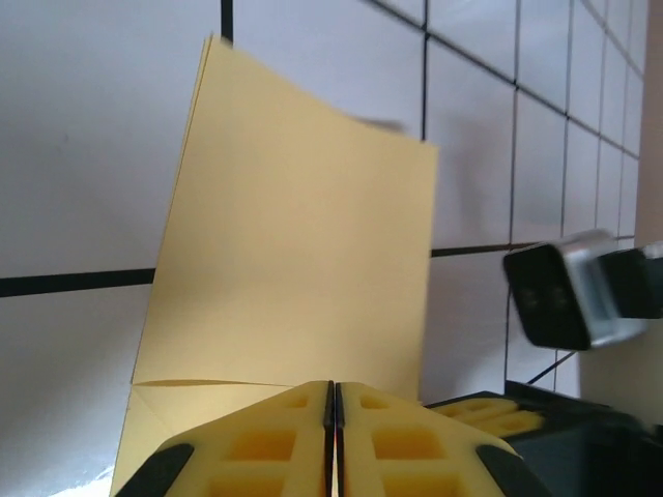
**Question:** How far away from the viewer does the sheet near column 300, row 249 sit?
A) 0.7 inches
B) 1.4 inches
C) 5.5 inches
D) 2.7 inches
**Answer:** C

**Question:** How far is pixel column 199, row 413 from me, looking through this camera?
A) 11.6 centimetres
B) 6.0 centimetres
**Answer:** A

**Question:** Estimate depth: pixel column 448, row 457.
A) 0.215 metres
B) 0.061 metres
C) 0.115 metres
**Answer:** B

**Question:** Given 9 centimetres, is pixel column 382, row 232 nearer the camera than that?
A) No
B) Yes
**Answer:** A

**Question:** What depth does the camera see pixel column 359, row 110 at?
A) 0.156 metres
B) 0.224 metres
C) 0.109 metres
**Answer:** A

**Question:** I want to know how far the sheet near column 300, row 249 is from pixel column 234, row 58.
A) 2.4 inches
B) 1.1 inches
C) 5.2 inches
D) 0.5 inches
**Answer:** A

